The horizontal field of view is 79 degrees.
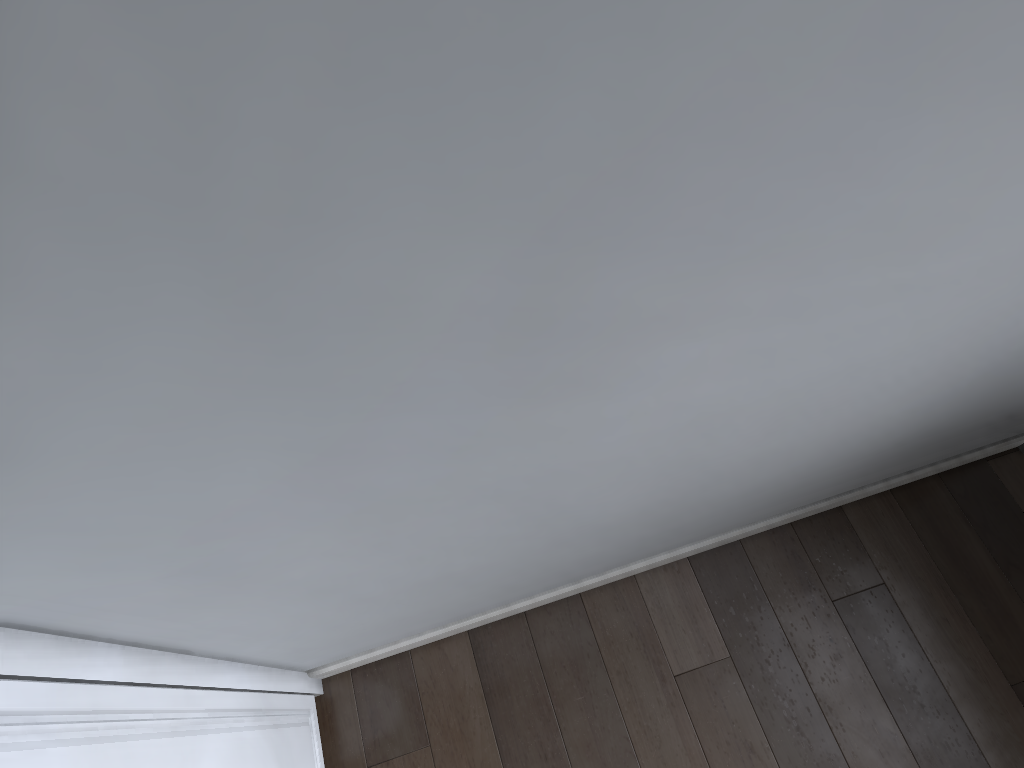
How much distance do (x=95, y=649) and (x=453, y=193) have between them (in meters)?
0.707

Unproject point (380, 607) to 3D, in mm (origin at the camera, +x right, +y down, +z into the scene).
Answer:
(-216, 367, 1022)

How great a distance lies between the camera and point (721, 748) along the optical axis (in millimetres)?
1345

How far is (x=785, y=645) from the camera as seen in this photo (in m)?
1.435

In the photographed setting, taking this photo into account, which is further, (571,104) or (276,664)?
(276,664)

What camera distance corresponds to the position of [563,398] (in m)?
0.525

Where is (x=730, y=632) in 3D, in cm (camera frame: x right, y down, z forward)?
(51.0, 58.0, 145.2)

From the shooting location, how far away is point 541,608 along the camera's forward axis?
1489mm

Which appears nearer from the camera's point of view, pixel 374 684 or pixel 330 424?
pixel 330 424

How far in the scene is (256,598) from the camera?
76.0 centimetres

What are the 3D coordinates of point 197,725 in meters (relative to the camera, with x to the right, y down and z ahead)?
(-0.436, 0.473, 0.862)

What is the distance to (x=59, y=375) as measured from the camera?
31.3cm

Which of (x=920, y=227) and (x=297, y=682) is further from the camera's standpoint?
(x=297, y=682)

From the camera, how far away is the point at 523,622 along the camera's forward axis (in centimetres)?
147.5

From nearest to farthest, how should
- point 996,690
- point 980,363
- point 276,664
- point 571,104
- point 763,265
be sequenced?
point 571,104, point 763,265, point 980,363, point 276,664, point 996,690

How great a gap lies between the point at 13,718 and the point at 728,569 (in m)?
1.376

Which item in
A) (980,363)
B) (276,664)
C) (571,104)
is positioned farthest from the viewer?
(276,664)

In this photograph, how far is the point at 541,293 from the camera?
38.1cm

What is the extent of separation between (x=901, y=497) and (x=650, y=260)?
1549 millimetres

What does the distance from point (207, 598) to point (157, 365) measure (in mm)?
474

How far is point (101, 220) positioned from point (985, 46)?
41.8 centimetres

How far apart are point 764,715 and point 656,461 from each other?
3.113 feet

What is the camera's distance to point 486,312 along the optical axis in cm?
38.0
